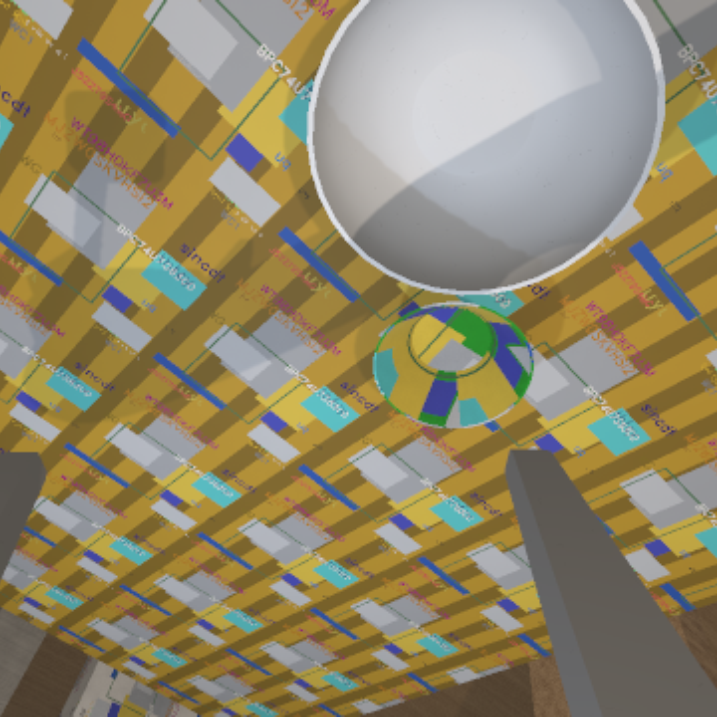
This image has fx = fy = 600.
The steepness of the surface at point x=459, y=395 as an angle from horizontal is 55°.
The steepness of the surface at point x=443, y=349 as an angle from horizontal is 0°.
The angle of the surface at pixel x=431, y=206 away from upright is 55°.
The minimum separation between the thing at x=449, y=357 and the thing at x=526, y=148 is 1.7 centimetres.
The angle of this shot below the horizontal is 54°.
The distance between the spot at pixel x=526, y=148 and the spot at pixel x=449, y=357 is 15.3 centimetres.
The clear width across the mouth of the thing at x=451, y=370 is 10.1 centimetres.
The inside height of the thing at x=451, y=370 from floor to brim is 3.5 centimetres.
